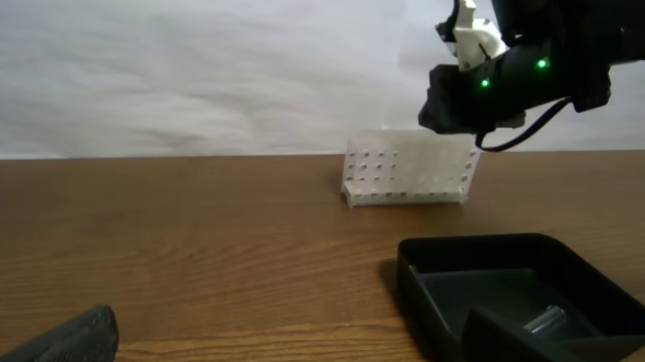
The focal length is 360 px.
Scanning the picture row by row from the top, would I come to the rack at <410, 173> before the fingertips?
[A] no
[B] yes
B
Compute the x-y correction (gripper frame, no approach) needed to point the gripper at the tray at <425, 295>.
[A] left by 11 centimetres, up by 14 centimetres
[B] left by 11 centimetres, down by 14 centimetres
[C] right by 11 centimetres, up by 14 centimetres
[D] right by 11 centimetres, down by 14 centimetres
D
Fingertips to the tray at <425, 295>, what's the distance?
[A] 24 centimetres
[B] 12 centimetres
A
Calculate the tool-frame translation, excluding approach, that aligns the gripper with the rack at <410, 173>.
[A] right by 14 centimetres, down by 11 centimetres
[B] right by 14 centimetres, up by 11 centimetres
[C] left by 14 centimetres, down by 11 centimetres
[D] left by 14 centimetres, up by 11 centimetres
A
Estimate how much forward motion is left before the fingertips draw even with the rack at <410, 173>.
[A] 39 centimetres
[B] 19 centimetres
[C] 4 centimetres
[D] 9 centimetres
A
